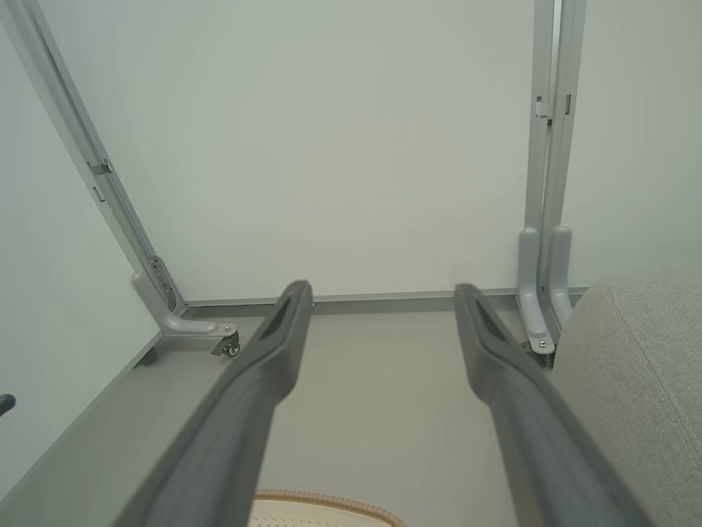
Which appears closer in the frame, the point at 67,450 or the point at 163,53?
the point at 163,53

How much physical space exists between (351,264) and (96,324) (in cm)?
58.0

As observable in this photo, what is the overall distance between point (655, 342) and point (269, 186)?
0.745 m

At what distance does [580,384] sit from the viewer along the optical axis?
15.62 inches

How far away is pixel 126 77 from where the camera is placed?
766mm

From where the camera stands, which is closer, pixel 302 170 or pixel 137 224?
pixel 302 170

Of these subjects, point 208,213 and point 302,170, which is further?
point 208,213

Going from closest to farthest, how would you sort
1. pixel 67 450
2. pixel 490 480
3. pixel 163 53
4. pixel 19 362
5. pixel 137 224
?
pixel 490 480
pixel 19 362
pixel 163 53
pixel 67 450
pixel 137 224

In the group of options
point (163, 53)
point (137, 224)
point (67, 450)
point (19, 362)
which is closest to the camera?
point (19, 362)

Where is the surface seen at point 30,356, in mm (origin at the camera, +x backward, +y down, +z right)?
(-664, 171, -589)

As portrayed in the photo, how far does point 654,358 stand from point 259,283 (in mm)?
864

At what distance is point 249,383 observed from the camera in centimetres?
7.7

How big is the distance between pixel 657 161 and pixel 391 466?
0.740 meters

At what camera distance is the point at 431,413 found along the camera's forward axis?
68.9cm

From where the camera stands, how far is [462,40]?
0.613 m

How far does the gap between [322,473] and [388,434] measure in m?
0.137

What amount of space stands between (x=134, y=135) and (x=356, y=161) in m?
0.519

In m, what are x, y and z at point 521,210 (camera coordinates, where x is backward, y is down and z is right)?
(-0.743, -0.112, 0.361)

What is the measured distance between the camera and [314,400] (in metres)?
0.779

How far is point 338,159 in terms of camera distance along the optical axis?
76.9 cm

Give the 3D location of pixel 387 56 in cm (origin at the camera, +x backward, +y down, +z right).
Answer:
(-65.1, -38.0, 6.7)

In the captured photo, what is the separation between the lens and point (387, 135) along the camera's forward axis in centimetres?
72.4

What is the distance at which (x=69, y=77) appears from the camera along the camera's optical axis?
779 mm
